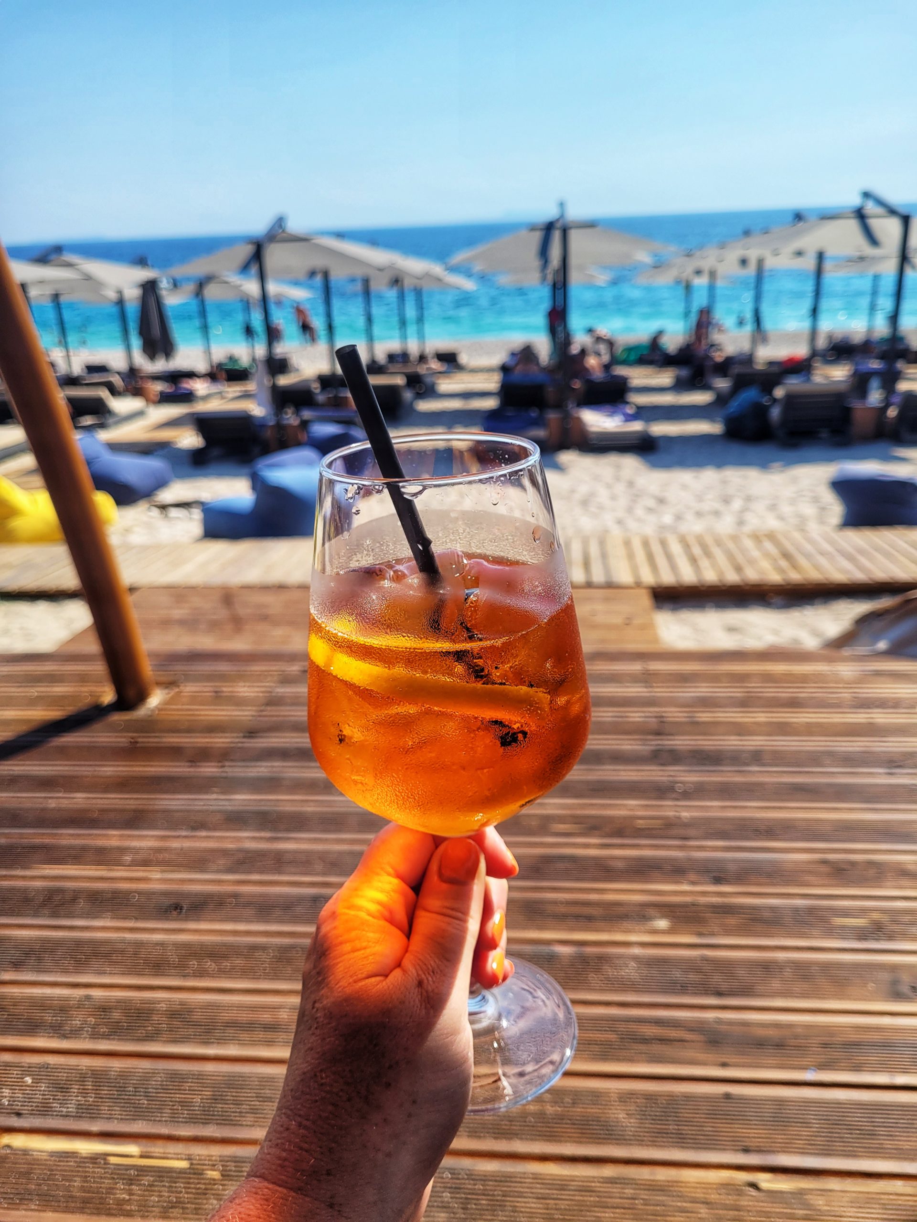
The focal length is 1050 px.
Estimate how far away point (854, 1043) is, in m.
0.358
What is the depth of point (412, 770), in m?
0.324
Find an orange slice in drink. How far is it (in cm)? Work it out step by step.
Location: (429, 687)
Edges: (309, 658), (547, 711)
Apparent span = √((547 − 309)² + (711 − 658)²) = 244 px
Real span ≈ 7.5 cm
Depth = focal length × real span / apparent span = 1050 × 7.5 / 244 = 32.3 cm
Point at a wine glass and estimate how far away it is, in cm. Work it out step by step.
Location: (450, 682)
Edges: (416, 437), (518, 1102)
Apparent span = √((518 − 416)² + (1102 − 437)²) = 673 px
Real span ≈ 21.3 cm
Depth = focal length × real span / apparent span = 1050 × 21.3 / 673 = 33.2 cm
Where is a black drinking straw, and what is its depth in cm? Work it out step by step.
Location: (387, 456)
Edges: (345, 346), (435, 581)
Apparent span = √((435 − 345)² + (581 − 346)²) = 252 px
Real span ≈ 7.8 cm
Depth = focal length × real span / apparent span = 1050 × 7.8 / 252 = 32.5 cm
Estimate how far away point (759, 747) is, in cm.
46.7
